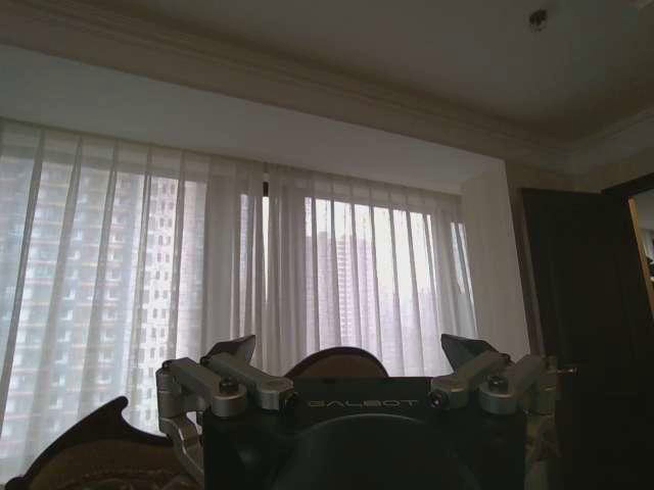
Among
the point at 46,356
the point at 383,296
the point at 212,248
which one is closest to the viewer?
the point at 46,356

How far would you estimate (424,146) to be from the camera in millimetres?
2388

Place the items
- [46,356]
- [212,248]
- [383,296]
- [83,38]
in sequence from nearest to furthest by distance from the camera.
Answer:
1. [83,38]
2. [46,356]
3. [212,248]
4. [383,296]

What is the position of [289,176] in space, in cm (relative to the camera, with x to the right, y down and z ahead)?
(-28.9, -53.6, 294.4)

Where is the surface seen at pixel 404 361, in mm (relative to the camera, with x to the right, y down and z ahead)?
(553, 833, 2977)

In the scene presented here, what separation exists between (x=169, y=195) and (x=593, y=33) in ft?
7.820

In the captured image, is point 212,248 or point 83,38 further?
point 212,248

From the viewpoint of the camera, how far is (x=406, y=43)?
6.108 feet

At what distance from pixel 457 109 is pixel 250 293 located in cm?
171.6

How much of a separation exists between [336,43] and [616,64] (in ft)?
4.657

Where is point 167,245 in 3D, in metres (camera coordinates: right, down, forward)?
(-0.984, -0.024, 2.438)

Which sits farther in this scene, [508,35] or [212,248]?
[212,248]

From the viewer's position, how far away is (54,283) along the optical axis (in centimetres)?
214.1

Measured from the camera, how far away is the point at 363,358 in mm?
2140

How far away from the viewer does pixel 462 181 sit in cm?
298.1

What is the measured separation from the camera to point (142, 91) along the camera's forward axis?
1.824 metres

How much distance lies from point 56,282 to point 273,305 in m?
1.224

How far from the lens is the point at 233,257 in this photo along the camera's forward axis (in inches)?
102.73

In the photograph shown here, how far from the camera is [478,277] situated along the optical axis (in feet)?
8.985

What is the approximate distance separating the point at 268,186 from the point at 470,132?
1.391m

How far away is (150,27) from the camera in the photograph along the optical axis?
1720 millimetres

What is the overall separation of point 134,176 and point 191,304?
0.860m
